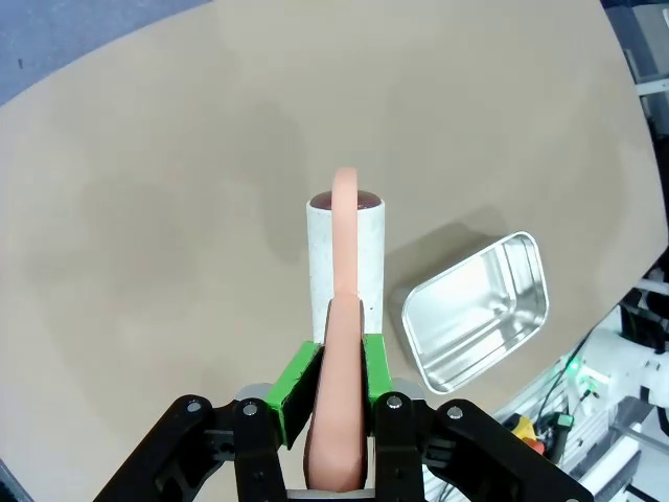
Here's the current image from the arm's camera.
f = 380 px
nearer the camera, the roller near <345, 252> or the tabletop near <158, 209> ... roller
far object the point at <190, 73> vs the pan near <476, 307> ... pan near <476, 307>
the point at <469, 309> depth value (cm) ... 43.5
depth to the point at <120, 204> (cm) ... 31.9
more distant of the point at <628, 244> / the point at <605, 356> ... point at <605, 356>
